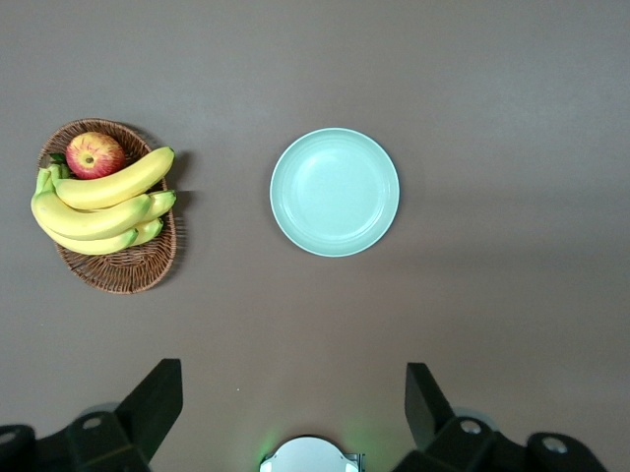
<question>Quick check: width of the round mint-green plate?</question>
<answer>19.8 cm</answer>
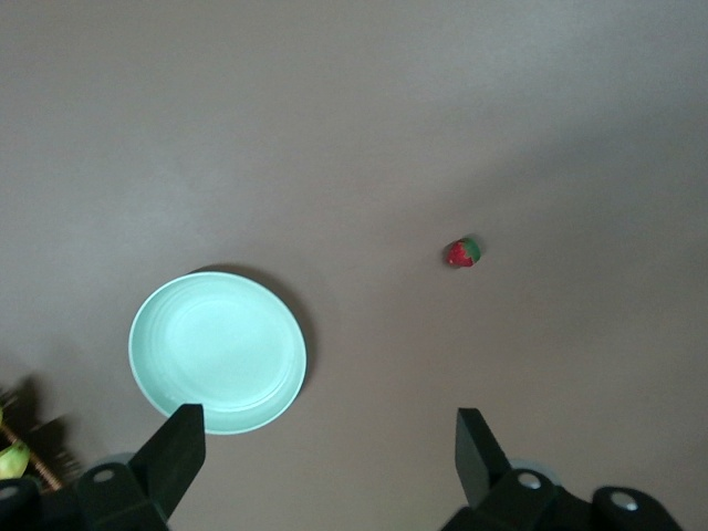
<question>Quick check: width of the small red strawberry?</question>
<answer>3.4 cm</answer>
